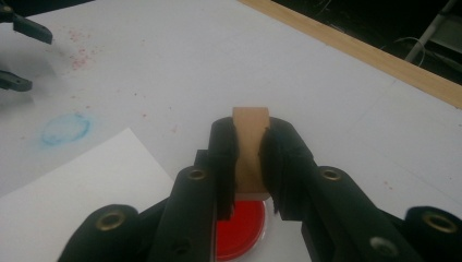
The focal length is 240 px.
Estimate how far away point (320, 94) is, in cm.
31.7
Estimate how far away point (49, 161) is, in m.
0.237
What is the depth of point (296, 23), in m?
0.474
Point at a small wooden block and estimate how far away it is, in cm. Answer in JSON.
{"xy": [250, 144], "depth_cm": 9.8}
